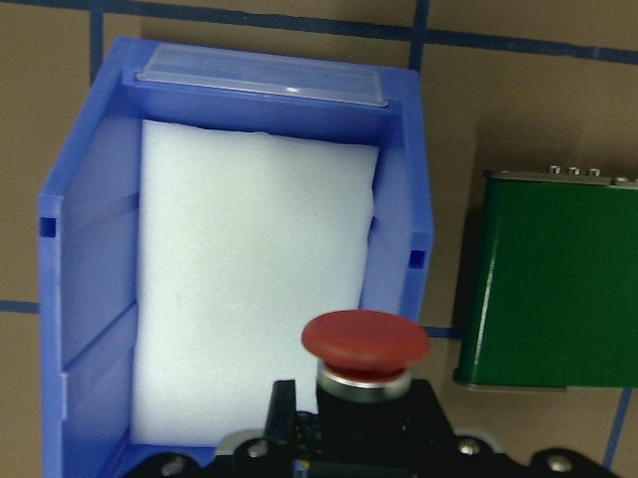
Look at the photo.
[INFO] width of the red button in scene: 1.6 inches.
